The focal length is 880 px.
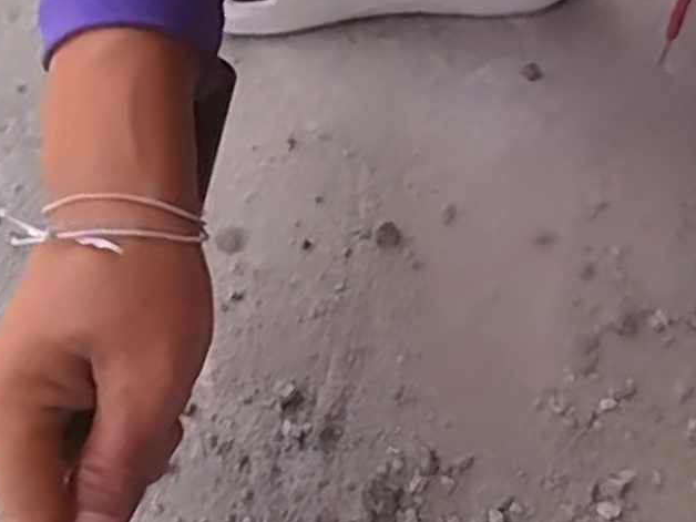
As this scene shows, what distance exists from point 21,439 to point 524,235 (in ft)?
0.923

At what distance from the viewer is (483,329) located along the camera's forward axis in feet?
1.424

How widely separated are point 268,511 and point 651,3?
1.259 feet

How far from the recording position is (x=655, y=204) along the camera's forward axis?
464 millimetres

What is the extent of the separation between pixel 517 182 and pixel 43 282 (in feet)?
0.892

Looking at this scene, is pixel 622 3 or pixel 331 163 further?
pixel 622 3

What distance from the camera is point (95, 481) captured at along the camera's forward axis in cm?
27.2

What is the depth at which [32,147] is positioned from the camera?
50.1cm

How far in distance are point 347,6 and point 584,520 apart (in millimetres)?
318

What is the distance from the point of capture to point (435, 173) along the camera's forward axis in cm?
47.3

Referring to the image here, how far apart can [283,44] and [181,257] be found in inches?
10.83

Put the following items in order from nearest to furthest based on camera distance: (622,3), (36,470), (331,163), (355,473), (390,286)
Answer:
(36,470) → (355,473) → (390,286) → (331,163) → (622,3)

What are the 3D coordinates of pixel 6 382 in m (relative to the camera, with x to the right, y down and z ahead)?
(-0.097, 0.036, 0.262)

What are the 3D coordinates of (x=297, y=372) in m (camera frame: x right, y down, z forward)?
(-0.023, 0.054, 0.420)

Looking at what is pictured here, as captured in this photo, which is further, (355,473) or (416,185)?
(416,185)

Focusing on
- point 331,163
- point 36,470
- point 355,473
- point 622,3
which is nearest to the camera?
point 36,470

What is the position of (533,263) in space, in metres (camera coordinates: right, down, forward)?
(0.097, 0.002, 0.454)

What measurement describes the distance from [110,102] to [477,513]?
0.225 m

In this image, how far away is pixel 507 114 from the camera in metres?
0.501

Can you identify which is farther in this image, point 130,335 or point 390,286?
point 390,286

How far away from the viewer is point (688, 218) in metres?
0.459

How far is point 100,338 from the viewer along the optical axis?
0.266 meters

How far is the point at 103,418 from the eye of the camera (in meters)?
0.271
